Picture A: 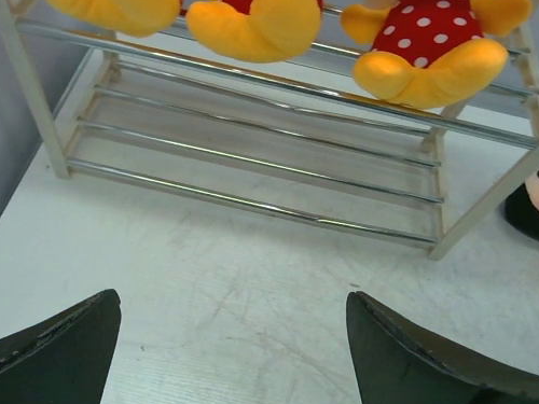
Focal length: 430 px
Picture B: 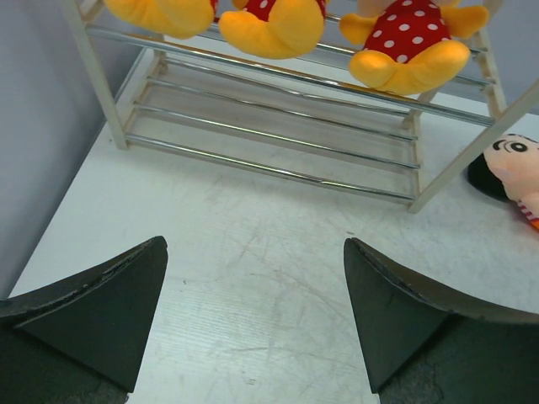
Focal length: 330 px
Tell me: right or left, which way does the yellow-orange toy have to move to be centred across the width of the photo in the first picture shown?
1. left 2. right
2.

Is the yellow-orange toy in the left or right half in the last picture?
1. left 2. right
1.

